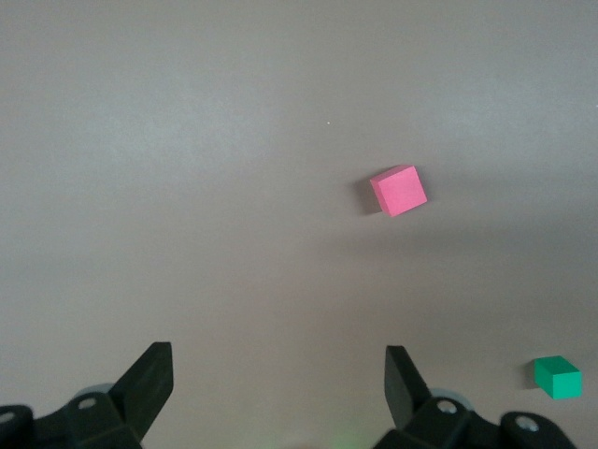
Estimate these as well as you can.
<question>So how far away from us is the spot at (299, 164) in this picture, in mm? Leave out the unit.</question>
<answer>591</answer>
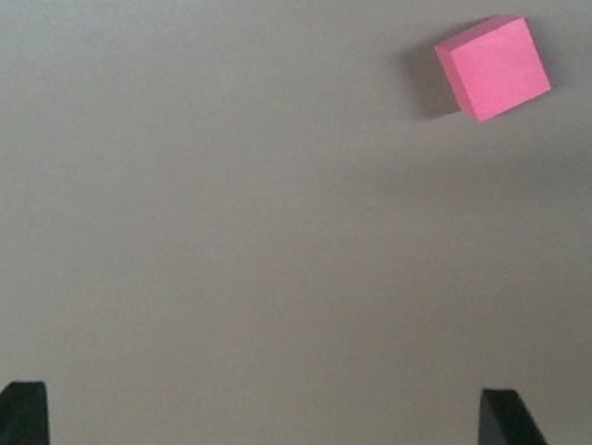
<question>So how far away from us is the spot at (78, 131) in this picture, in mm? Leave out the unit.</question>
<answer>603</answer>
